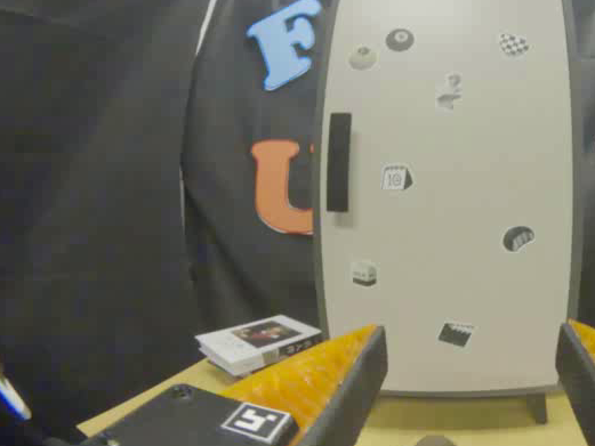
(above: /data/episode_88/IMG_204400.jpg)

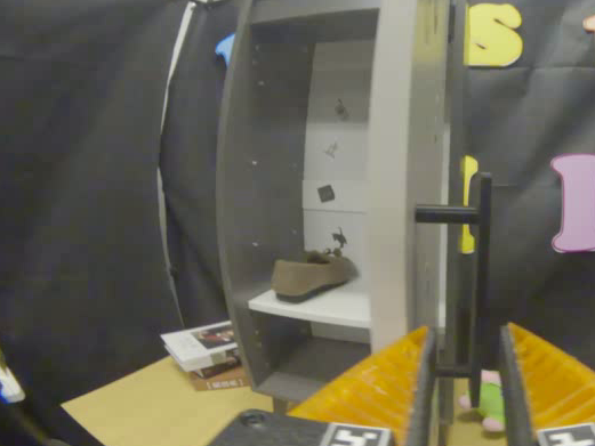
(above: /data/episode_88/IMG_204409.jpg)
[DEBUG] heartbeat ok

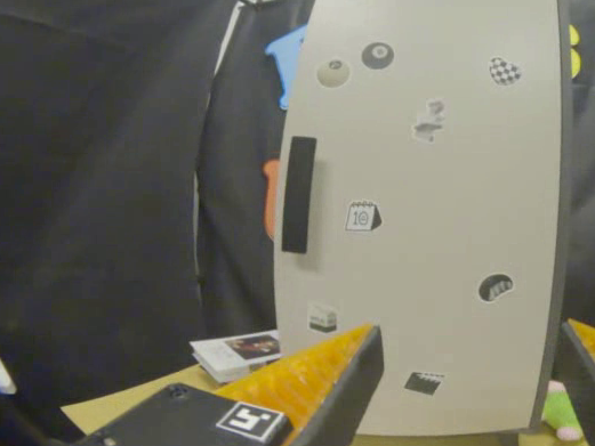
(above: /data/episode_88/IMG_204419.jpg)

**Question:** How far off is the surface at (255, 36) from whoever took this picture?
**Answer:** 1212 millimetres from the camera.

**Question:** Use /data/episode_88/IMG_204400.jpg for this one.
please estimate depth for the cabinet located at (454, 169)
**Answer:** 367 millimetres, roughly.

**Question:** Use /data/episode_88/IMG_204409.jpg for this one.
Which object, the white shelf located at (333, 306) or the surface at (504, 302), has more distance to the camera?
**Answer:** Farther: the surface at (504, 302)

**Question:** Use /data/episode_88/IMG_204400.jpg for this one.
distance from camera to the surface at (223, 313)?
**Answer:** The camera is 1102 millimetres from the surface at (223, 313).

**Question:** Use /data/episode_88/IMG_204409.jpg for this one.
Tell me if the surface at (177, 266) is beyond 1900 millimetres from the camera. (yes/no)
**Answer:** no

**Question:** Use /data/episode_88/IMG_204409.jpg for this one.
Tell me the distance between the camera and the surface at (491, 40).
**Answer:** The depth is 839 millimetres.

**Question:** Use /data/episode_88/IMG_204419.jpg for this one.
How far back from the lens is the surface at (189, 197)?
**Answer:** 1201 millimetres, roughly.

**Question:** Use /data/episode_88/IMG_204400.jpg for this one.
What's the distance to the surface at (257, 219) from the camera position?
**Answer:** I'd say 1004 millimetres.

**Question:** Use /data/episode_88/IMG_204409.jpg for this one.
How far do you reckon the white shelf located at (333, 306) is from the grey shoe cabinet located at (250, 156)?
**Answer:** Roughly 337 millimetres in a straight line.

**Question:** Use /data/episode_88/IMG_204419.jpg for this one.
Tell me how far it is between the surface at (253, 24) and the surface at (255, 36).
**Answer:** About 65 millimetres, straight-line.

